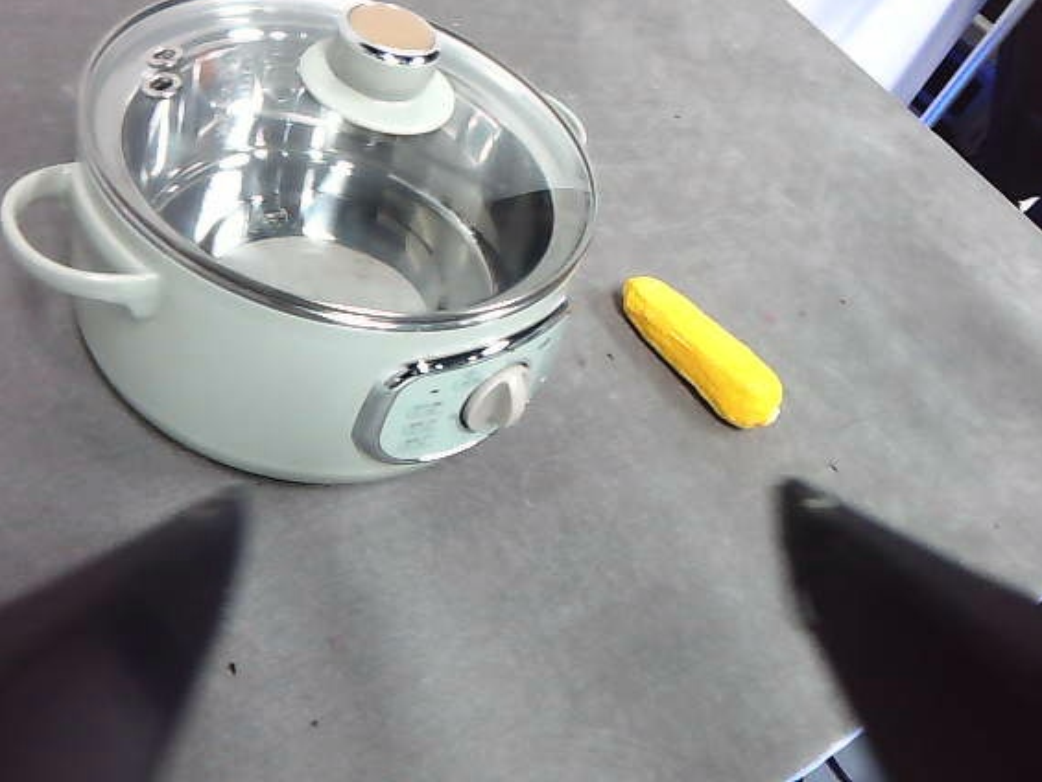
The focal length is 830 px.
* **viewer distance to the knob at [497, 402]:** 38 centimetres
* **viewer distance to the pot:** 51 centimetres
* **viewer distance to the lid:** 48 centimetres
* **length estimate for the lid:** 23 centimetres
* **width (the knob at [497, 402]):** 3 centimetres
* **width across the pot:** 24 centimetres
